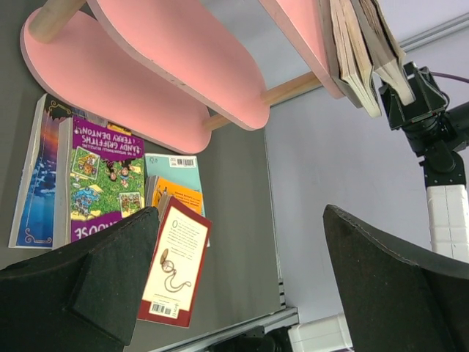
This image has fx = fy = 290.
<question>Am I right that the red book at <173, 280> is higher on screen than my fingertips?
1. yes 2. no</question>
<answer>2</answer>
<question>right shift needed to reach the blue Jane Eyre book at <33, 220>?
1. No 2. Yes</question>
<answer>1</answer>
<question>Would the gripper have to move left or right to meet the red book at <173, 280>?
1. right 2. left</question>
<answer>2</answer>
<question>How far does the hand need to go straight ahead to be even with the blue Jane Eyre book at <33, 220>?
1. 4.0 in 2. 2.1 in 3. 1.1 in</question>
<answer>1</answer>
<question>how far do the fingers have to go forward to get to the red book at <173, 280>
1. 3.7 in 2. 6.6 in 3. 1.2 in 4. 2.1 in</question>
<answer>1</answer>
